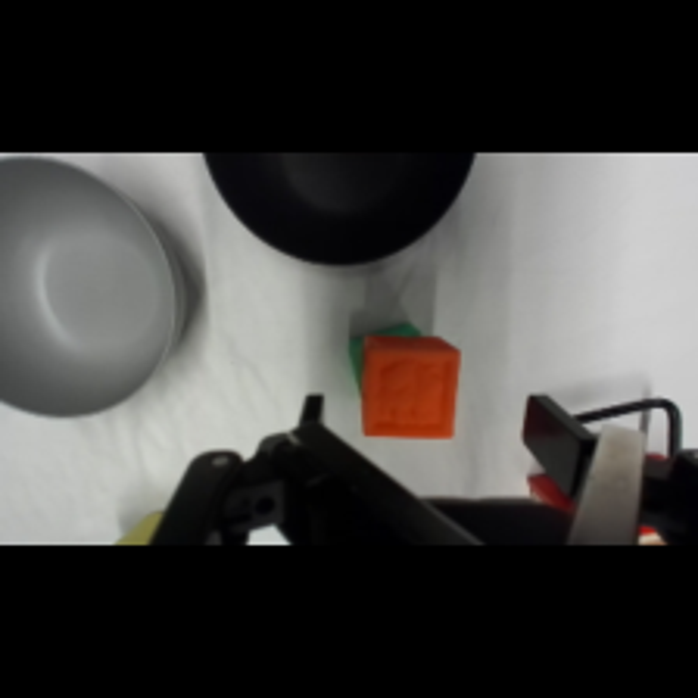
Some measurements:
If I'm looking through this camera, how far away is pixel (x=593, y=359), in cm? 31.9 cm.
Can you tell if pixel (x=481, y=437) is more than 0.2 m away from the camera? Yes.
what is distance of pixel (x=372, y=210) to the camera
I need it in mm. 293 mm.
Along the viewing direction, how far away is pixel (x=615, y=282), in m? 0.307 m.
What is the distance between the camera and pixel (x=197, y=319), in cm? 31.5 cm.
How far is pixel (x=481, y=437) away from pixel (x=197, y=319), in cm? 26.5 cm.
